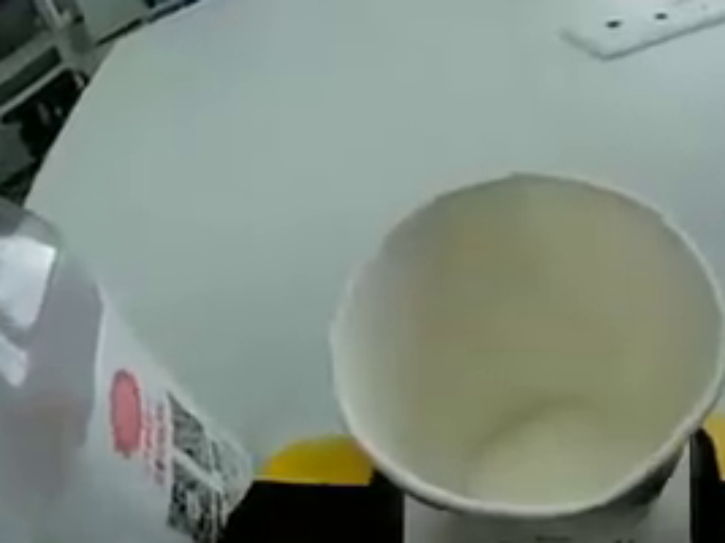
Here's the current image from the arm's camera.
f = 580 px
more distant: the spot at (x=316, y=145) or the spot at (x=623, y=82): The spot at (x=316, y=145)
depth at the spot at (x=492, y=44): 352 millimetres
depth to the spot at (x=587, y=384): 115 millimetres
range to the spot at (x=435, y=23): 408 millimetres
